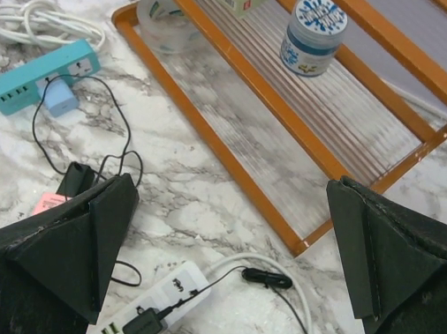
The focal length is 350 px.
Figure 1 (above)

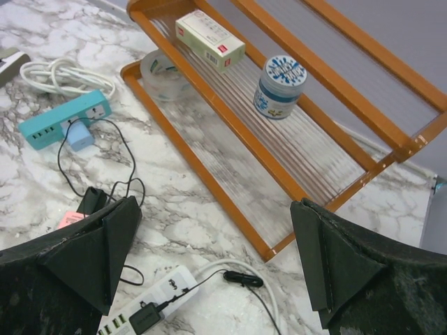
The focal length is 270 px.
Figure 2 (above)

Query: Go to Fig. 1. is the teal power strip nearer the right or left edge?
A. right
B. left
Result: B. left
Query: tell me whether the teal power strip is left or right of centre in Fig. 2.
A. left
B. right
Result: A. left
